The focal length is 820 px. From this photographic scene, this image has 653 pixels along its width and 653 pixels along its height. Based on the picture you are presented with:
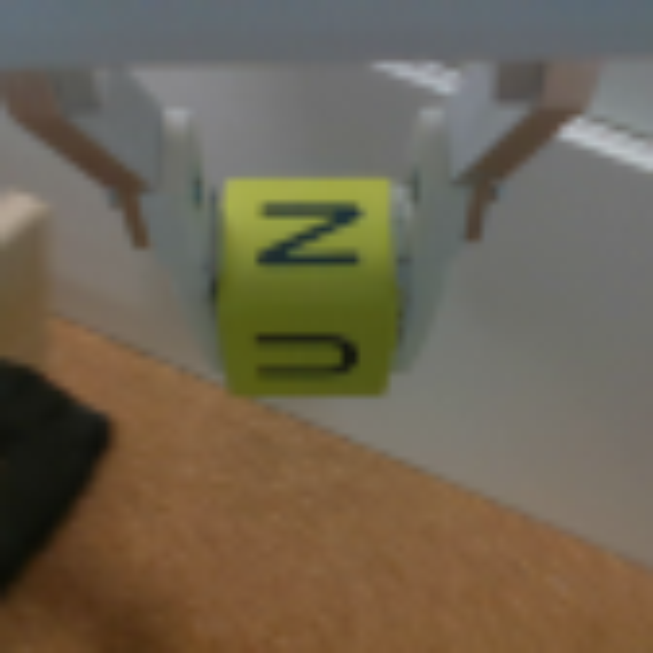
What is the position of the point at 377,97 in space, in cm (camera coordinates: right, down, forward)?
(1.7, -9.3, 32.9)

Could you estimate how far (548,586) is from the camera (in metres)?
0.407

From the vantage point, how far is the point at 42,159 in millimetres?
409

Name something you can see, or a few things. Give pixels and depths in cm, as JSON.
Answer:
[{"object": "yellow block", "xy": [314, 283], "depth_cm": 17.4}]

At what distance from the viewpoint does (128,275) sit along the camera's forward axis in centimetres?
43.7

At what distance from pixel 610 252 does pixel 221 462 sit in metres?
0.223

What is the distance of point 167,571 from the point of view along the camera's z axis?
0.384 meters

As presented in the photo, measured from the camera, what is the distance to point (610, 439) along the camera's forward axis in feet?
1.239

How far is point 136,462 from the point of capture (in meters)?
0.423

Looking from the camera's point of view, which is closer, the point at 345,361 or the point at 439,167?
the point at 439,167

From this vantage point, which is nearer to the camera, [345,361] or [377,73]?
[345,361]

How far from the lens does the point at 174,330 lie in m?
0.449

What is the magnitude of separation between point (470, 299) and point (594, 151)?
0.086 m

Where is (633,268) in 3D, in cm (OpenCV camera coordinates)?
(11.7, -2.3, 32.2)

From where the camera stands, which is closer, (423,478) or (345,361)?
(345,361)

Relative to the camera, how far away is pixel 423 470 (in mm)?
440

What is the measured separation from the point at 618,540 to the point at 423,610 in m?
0.107
